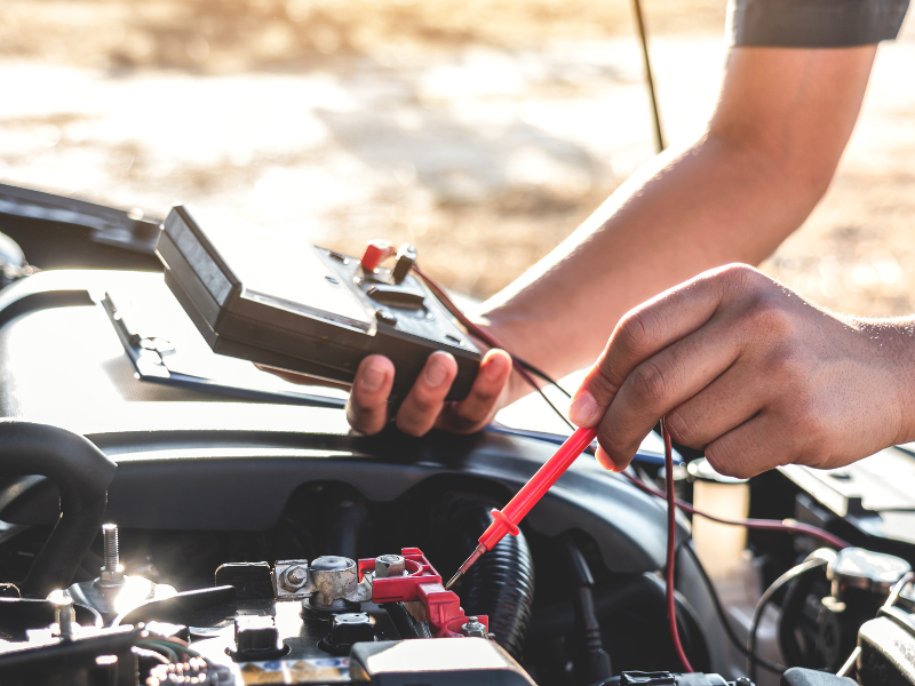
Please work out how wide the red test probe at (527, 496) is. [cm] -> 0.9 cm
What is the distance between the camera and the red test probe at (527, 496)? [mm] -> 689 mm
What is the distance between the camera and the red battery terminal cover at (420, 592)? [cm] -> 64.3 cm
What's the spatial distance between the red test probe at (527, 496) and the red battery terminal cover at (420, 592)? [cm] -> 7.5 cm
